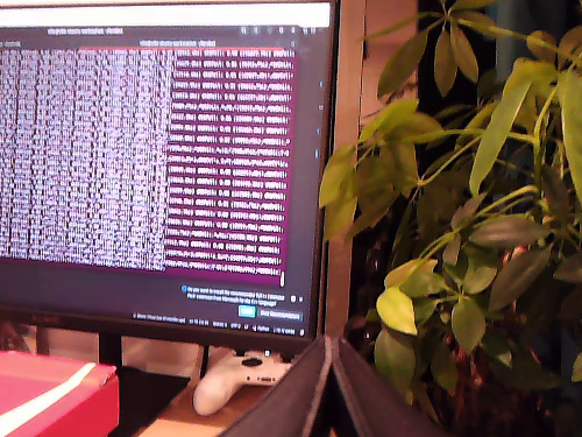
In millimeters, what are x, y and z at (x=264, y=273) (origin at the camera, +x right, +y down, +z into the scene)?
(-25, 52, 500)

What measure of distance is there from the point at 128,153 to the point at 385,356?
31.5 centimetres

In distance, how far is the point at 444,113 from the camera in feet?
1.92

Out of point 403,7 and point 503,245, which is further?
point 403,7

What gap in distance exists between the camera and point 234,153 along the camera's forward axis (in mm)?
507

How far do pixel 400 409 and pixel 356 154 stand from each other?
42.0 cm

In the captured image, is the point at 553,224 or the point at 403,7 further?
the point at 403,7

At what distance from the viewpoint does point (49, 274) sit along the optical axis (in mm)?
557

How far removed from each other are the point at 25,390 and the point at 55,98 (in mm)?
293

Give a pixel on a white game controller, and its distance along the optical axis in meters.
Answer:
[234, 379], 0.620 meters

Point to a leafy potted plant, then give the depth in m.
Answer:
[503,225], 0.417 m

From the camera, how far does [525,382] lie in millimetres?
450

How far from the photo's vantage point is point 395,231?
590 mm

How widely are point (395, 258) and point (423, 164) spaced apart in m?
0.11

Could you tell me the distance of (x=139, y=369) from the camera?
712 millimetres

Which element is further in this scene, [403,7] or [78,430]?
[403,7]

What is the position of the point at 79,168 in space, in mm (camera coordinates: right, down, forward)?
(-211, -50, 549)

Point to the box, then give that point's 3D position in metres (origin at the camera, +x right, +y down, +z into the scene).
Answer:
(14, 423), at (-0.184, 0.138, 0.363)

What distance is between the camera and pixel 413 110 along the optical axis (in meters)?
0.49

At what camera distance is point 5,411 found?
1.241 ft
